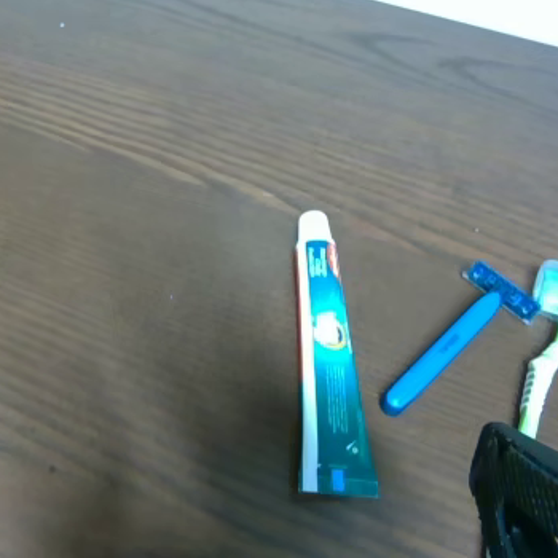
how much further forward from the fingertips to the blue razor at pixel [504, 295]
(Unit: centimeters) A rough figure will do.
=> Approx. 17 centimeters.
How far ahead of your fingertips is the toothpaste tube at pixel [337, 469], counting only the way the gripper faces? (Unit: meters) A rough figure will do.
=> 0.08 meters along the approach axis.
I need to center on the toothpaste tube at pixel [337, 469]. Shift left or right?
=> The toothpaste tube at pixel [337, 469]? right.
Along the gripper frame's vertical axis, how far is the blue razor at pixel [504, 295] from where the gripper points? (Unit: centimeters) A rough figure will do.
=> The gripper's vertical error to the blue razor at pixel [504, 295], expressed in its own frame, is 6 centimeters down.
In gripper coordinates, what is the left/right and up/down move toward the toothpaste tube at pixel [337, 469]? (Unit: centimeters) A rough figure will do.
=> It's 5 centimeters to the right and 9 centimeters down in the gripper's frame.
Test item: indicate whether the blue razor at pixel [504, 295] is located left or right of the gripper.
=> Right, that's it.
